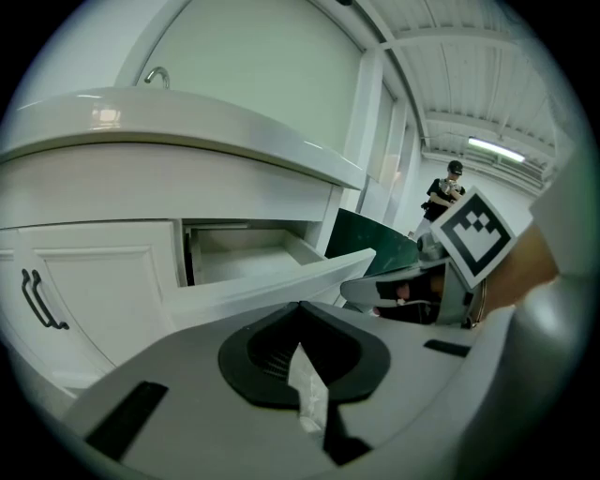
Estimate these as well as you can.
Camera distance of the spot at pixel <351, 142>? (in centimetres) Roughly 106.1 centimetres from the viewpoint.
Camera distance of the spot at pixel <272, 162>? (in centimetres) Roughly 19.2 centimetres from the viewpoint.
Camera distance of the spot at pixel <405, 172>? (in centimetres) Roughly 205.4 centimetres from the viewpoint.
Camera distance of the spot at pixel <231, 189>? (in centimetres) Roughly 17.7 centimetres from the viewpoint.
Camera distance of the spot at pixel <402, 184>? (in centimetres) Roughly 211.8 centimetres from the viewpoint.
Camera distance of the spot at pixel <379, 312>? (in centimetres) Roughly 15.2 centimetres from the viewpoint.
